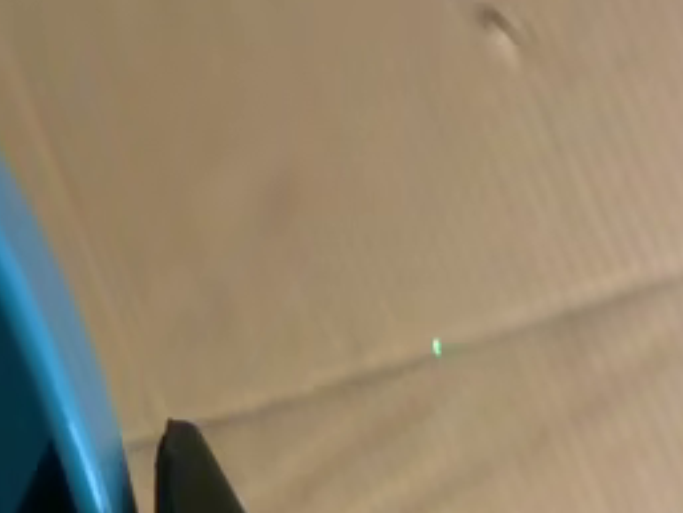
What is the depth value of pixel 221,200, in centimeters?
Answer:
37.7 centimeters
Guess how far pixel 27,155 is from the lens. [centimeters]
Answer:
38.0 centimeters
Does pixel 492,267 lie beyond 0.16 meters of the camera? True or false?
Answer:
true
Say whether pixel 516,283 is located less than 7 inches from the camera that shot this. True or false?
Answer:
false
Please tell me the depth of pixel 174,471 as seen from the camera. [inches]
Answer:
3.2 inches
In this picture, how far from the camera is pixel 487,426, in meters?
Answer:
0.386 meters
